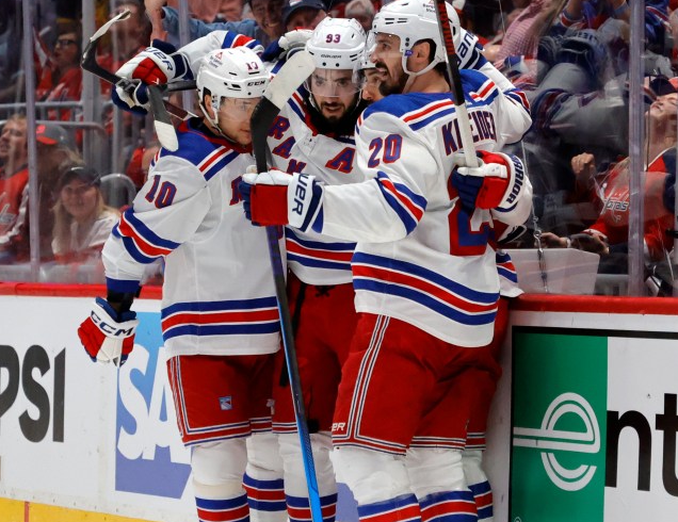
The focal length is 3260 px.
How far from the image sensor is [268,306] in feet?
26.5

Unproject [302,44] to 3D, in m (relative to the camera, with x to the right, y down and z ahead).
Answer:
(-0.09, -0.54, 8.18)

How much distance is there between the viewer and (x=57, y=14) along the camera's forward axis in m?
11.7

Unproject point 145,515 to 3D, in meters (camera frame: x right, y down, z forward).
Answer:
(-0.58, 0.77, 9.82)

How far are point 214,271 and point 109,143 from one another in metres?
3.28

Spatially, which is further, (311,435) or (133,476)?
(133,476)

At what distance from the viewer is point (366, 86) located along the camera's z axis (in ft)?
25.1

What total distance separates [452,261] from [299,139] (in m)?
0.96

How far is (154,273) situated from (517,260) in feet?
7.45

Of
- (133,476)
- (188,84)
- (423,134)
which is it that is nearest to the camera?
(423,134)

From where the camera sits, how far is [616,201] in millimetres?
8087

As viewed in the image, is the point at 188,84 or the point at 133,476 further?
the point at 133,476

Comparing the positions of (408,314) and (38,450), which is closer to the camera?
(408,314)

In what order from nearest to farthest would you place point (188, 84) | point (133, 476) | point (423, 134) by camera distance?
point (423, 134) < point (188, 84) < point (133, 476)

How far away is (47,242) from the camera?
37.4 ft

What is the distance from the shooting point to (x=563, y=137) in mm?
8596

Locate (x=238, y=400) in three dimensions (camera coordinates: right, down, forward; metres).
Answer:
(-0.25, 0.35, 8.15)

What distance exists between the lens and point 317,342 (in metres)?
8.05

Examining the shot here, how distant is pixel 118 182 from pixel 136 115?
0.88ft

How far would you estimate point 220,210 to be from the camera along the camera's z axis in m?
8.10

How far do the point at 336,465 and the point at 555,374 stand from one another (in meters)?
0.56

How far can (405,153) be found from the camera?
278 inches

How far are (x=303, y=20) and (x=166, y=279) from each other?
218 cm
